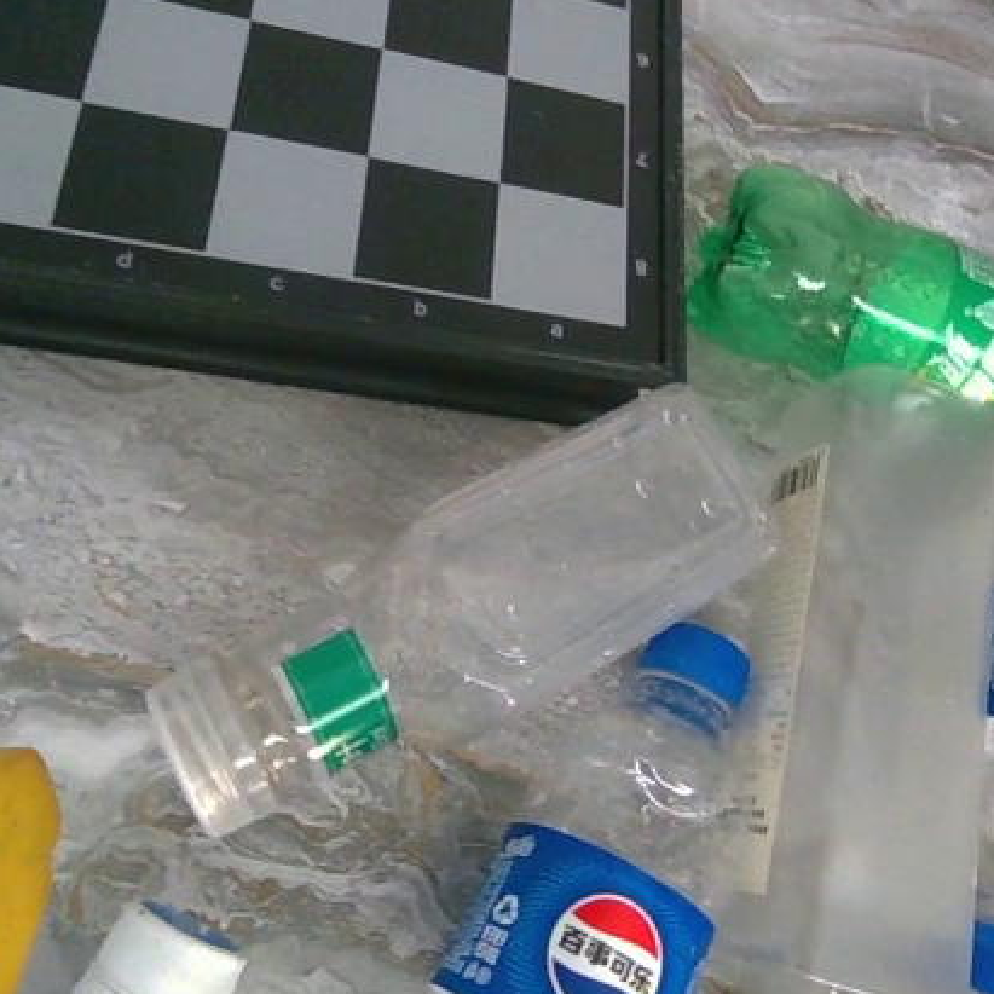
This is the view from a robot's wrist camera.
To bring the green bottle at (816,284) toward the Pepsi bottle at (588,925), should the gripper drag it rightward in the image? no
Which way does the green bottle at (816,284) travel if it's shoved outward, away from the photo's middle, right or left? right
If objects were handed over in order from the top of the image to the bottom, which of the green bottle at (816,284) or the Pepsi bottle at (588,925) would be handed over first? the green bottle
